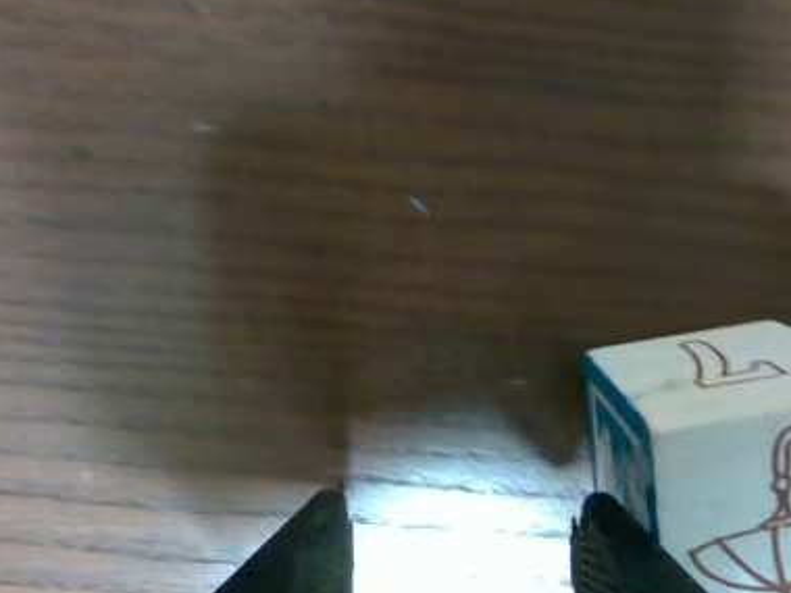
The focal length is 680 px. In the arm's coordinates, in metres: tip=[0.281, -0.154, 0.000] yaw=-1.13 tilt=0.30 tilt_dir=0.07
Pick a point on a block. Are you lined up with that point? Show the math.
Block: at (744, 423)
Where the gripper would land: (451, 488)
Gap right in the picture: about 0.029 m
Gap up in the picture: about 0.023 m
Picture right, in the arm's axes = (cos(yaw), sin(yaw)) = (cos(-1.13), sin(-1.13)) = (0.427, -0.904)
Picture up, in the arm's axes = (-sin(yaw), cos(yaw)) = (0.904, 0.427)
Move = gap right * picture right + gap up * picture up = 0.029 * (0.427, -0.904) + 0.023 * (0.904, 0.427) = (0.033, -0.016) m
New position = tip + move = (0.281, -0.154) + (0.033, -0.016) = (0.314, -0.170) m
Distance to move = sqrt(0.033^2 + (-0.016)^2) = 0.037 m
Lined up (within 0.02 m)? 0.037 >= 0.02, so no
